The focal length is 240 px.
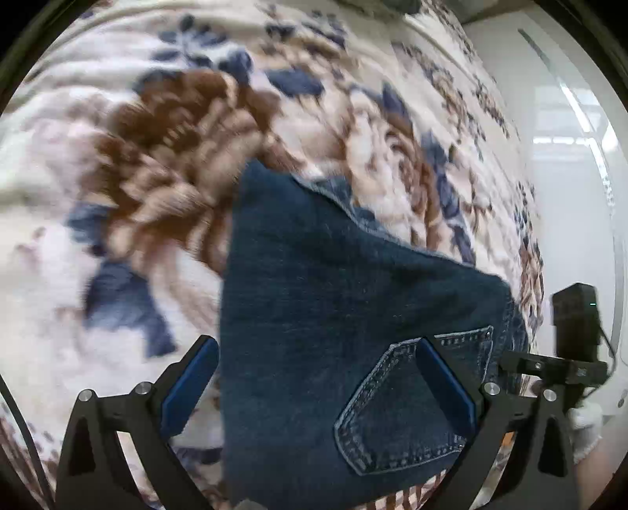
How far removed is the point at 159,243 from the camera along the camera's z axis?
0.352 ft

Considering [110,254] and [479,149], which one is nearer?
[110,254]

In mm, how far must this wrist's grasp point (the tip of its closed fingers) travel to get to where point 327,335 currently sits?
16

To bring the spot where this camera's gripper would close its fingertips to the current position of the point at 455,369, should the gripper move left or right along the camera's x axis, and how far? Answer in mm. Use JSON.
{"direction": "right", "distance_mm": 55}

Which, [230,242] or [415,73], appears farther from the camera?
[415,73]

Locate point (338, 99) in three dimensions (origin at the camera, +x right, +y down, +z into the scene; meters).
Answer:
(0.020, -0.139, 0.164)

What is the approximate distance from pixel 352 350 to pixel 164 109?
0.202 meters

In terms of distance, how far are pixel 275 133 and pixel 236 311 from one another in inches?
4.48

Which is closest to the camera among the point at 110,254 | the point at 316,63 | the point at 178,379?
the point at 178,379

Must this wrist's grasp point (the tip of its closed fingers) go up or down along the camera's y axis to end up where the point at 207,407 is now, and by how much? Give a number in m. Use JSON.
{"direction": "down", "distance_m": 0.048}

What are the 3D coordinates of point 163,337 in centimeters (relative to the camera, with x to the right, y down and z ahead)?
(-7.9, 3.7, 10.3)

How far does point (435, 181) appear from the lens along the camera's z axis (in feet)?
0.684

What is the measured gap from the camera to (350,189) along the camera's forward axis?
159 mm

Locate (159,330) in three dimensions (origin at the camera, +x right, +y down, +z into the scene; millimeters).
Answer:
(-81, 33, 103)

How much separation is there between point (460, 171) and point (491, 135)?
27.0 cm

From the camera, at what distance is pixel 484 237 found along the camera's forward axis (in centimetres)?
25.3

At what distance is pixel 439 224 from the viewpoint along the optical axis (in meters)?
0.205

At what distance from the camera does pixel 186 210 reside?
0.115 meters

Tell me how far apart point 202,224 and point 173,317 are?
0.171 ft

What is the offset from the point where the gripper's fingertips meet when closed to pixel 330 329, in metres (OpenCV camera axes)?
(0.010, 0.003, 0.012)

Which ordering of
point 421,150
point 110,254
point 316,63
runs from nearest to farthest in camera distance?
point 110,254 → point 316,63 → point 421,150

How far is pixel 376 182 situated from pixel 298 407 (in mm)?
167

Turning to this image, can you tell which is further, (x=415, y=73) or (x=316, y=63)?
(x=415, y=73)

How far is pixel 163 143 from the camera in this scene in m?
0.108

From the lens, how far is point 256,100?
0.134 metres

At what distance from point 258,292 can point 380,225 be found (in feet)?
0.329

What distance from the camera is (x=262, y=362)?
0.417 feet
